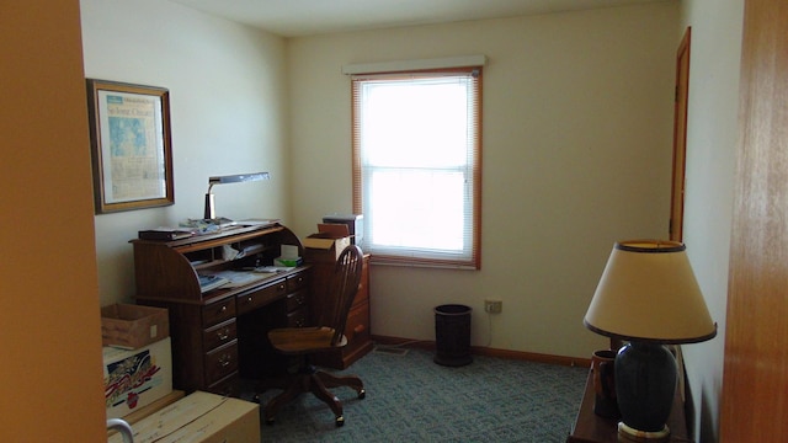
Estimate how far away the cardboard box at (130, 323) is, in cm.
283.8
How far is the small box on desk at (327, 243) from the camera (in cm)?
403.5
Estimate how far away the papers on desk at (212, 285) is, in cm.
326.2
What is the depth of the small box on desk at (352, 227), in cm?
427.9
